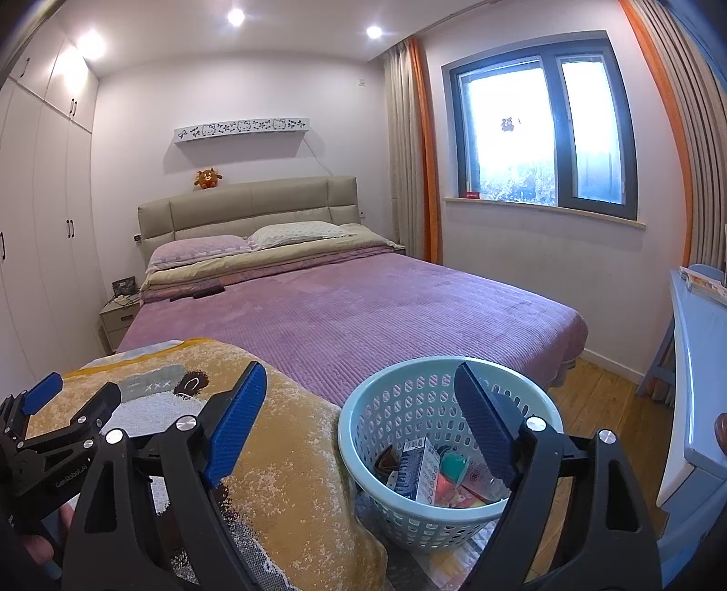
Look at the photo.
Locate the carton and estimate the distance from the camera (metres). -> (420,470), 0.3 m
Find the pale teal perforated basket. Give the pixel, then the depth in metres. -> (409,408), 0.4 m
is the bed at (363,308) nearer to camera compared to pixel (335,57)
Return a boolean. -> true
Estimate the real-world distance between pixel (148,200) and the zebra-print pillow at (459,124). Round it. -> no zebra-print pillow in view
